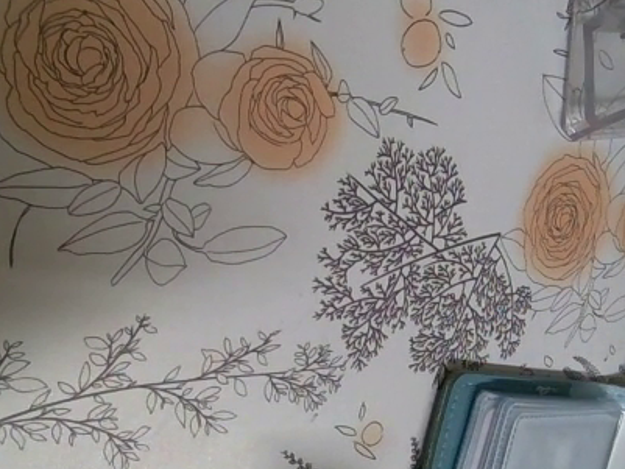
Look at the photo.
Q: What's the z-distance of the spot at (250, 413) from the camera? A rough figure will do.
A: about 14 cm
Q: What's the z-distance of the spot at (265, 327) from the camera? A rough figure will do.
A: about 14 cm
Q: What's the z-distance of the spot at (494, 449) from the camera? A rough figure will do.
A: about 18 cm
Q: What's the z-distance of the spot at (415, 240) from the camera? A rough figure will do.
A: about 16 cm
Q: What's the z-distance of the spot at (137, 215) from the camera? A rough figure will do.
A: about 12 cm
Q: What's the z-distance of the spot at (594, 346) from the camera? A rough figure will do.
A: about 21 cm
